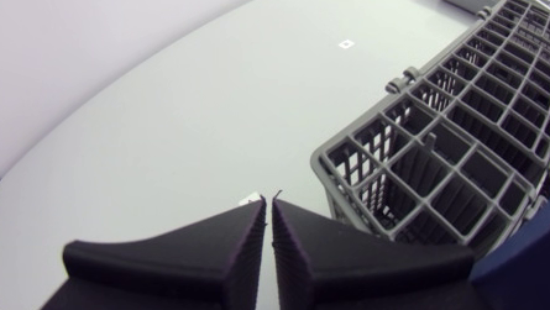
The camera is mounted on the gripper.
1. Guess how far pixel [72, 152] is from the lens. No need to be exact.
Roughly 352 millimetres
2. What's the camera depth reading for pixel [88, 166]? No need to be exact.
Roughly 321 millimetres
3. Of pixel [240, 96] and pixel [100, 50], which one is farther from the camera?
Pixel [100, 50]
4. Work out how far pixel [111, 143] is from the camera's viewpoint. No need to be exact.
Roughly 333 millimetres
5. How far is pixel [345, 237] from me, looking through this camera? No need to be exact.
Roughly 61 millimetres
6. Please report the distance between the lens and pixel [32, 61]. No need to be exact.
Roughly 331 millimetres
